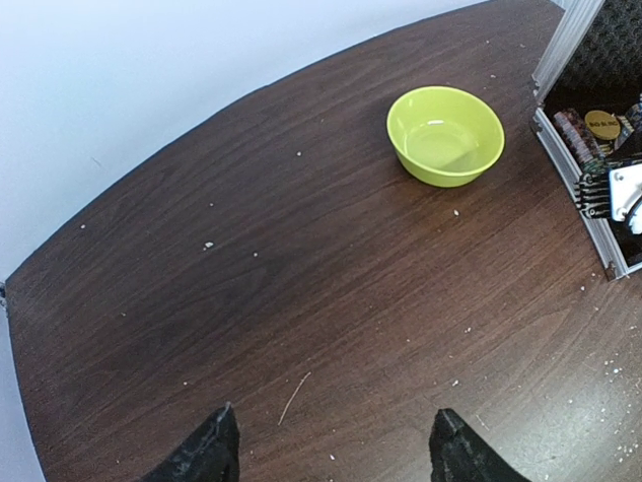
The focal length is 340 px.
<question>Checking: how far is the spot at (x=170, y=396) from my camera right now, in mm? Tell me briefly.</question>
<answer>Looking through the camera, the spot at (x=170, y=396) is about 288 millimetres away.</answer>
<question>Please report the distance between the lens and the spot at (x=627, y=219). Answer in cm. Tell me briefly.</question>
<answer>From the lens, the spot at (x=627, y=219) is about 17.8 centimetres away.</answer>
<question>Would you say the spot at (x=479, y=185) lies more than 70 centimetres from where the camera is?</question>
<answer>Nope.</answer>
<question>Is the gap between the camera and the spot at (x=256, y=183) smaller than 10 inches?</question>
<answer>Nope.</answer>
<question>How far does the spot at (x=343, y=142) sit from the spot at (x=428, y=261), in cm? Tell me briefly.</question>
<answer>The straight-line distance between the spot at (x=428, y=261) and the spot at (x=343, y=142) is 16.2 centimetres.</answer>
